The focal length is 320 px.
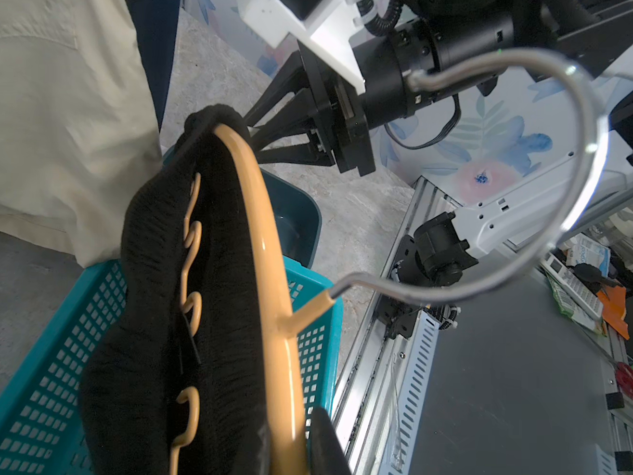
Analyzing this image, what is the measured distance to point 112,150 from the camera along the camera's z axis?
0.237 meters

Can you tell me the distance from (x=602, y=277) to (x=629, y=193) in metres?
0.550

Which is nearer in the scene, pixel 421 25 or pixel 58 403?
pixel 421 25

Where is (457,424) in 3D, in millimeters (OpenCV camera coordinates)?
(212, 265, 503)

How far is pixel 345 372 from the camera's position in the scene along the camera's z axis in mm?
467

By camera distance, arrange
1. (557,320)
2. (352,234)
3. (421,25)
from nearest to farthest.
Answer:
(421,25) → (352,234) → (557,320)

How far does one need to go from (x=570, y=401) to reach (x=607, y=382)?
15.1 cm

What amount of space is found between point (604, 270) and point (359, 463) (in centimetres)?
84.9

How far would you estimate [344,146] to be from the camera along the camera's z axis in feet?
0.761

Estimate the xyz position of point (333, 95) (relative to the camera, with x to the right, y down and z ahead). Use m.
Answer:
(0.011, -0.090, 0.220)

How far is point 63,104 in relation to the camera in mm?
212

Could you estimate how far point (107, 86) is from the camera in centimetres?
20.7

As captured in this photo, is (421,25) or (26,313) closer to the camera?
(421,25)

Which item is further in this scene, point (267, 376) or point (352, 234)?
point (352, 234)

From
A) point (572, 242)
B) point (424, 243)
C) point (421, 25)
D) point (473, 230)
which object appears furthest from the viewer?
point (572, 242)

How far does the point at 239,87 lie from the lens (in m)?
0.687

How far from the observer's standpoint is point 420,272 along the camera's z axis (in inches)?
21.59

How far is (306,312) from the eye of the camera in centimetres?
9.8

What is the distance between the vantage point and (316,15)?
169mm

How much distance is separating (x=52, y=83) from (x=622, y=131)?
544 mm

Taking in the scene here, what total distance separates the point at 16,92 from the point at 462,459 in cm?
63.5

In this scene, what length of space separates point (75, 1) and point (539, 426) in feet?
2.529

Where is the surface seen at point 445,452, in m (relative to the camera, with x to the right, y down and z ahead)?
(0.182, 0.286, 0.471)
